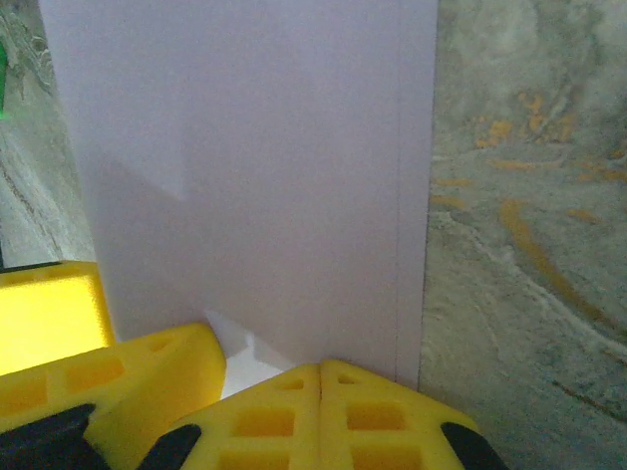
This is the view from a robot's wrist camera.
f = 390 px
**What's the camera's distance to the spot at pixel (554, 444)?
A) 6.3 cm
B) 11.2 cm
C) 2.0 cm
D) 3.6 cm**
A)

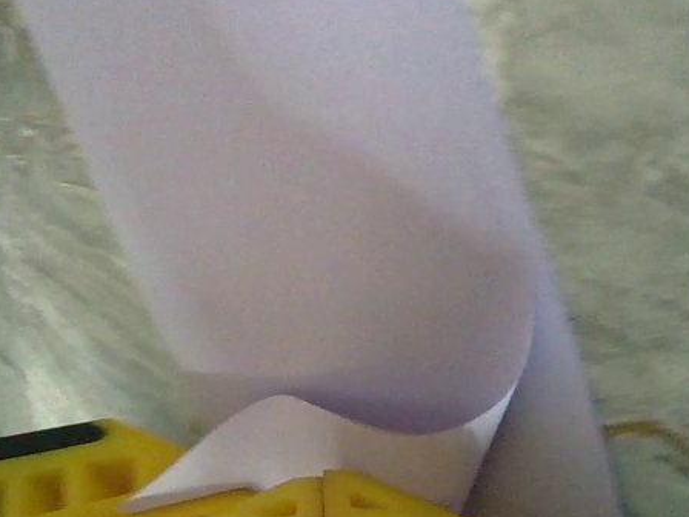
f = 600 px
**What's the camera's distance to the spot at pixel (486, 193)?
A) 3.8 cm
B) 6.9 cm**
B)

